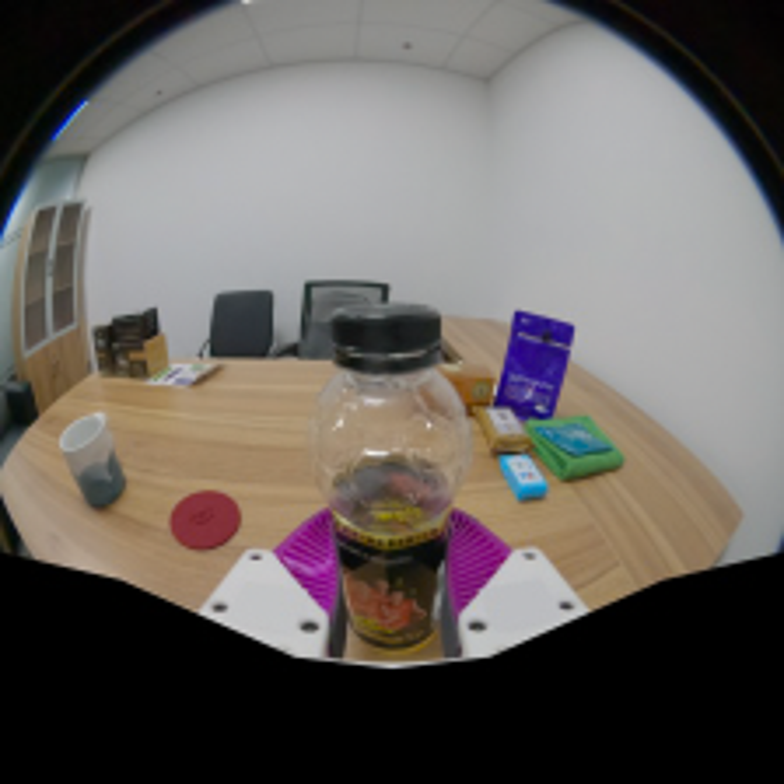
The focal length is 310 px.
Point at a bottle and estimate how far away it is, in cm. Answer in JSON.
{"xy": [390, 435], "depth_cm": 8.9}
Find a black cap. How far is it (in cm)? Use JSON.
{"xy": [393, 337], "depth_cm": 8.5}
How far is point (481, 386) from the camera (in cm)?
53.7
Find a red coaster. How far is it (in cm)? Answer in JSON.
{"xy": [201, 519], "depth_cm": 26.4}
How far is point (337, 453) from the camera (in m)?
0.092
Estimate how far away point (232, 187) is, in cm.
140.0
